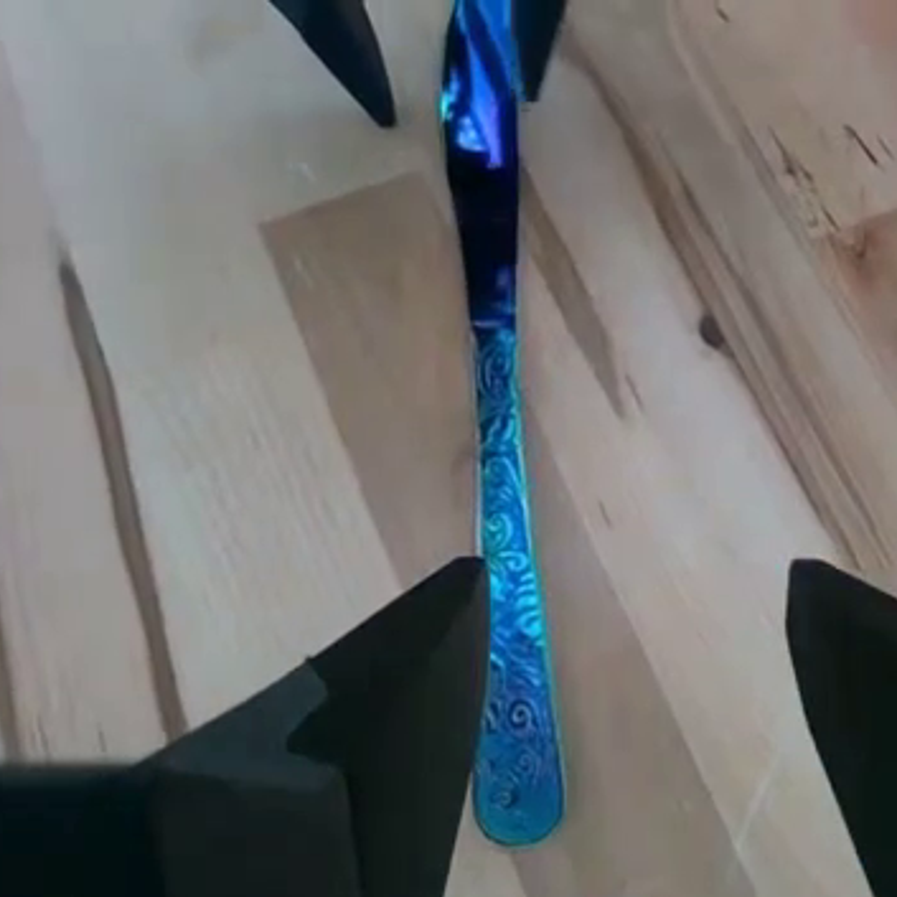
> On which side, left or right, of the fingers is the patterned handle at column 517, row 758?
left
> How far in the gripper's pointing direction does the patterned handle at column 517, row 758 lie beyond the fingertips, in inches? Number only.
1.6
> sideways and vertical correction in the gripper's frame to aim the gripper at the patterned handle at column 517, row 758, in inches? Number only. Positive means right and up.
-0.8, -2.4
